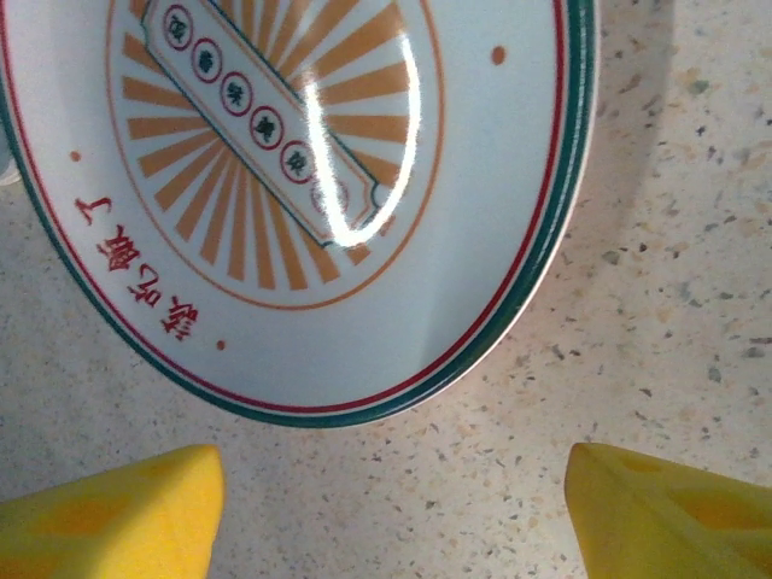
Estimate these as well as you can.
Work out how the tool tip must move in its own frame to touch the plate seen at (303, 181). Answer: Left: 2.5 cm, up: 4.3 cm, forward: 6.1 cm
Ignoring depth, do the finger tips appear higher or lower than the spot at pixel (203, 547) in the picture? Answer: Higher
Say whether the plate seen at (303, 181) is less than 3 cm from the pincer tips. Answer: No
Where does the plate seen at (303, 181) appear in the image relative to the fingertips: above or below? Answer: Above
